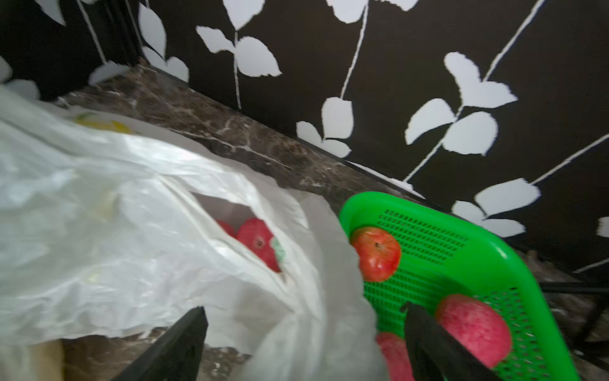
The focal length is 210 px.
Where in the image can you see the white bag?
(115, 197)

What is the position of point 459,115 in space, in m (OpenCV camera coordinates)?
(0.268, -0.127, 0.362)

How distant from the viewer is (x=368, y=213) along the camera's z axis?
1.019 feet

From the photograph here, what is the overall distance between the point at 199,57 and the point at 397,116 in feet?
1.485

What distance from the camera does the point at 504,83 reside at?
0.312 metres

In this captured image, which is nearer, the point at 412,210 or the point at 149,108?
the point at 412,210

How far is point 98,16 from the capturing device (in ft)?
1.515

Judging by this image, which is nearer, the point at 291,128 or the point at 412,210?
the point at 412,210

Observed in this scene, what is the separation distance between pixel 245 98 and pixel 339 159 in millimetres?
264

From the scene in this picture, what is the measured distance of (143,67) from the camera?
521 millimetres

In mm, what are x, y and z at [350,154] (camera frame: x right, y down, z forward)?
(116, -90, 499)

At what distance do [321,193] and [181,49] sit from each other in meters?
0.455

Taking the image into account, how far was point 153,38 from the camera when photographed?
1.657 ft

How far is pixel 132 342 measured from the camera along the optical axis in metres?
0.230

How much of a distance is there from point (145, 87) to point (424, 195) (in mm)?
672

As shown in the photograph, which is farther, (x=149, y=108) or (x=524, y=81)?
(x=149, y=108)

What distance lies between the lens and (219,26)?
427 millimetres

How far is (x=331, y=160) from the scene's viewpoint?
0.471 metres
